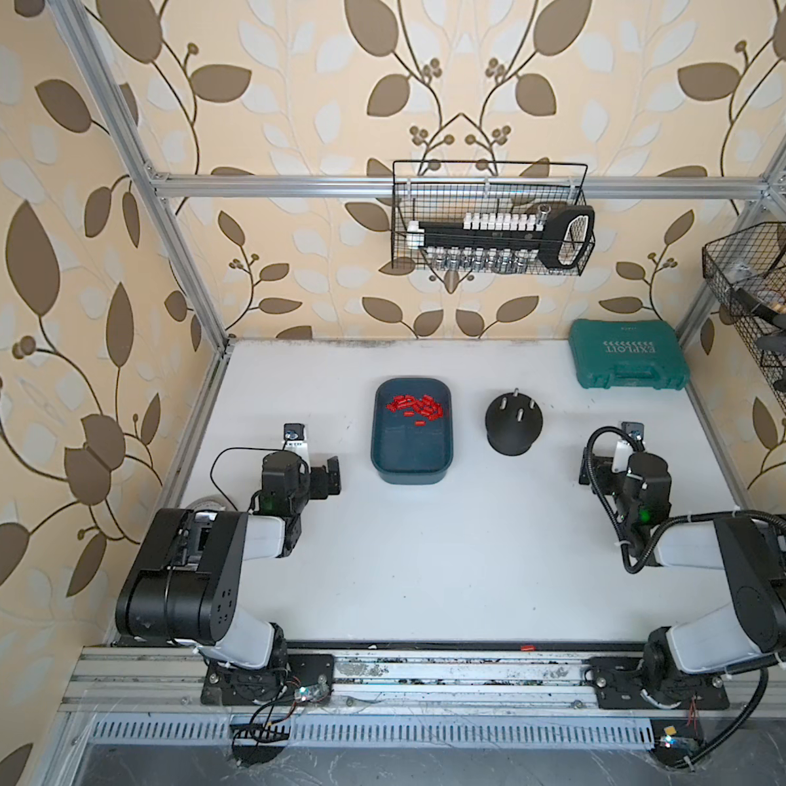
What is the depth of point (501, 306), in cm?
118.6
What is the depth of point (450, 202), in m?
0.94
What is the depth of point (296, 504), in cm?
78.6
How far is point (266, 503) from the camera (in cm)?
74.8
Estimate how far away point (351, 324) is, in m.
1.23
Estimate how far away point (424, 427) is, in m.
1.05
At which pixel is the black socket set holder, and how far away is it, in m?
(507, 241), 0.860 m
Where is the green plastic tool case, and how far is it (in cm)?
(642, 353), 113.7 cm
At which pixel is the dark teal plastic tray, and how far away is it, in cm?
(398, 452), 113.7 cm
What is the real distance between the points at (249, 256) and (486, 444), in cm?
67.3
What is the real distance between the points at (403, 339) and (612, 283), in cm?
52.0
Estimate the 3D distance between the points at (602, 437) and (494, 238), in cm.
39.0
